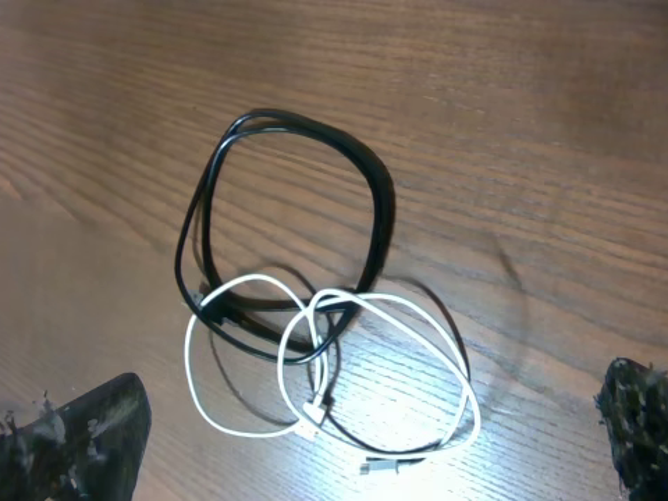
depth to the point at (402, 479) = 0.266 metres
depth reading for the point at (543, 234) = 0.224 metres
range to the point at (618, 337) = 0.211 metres
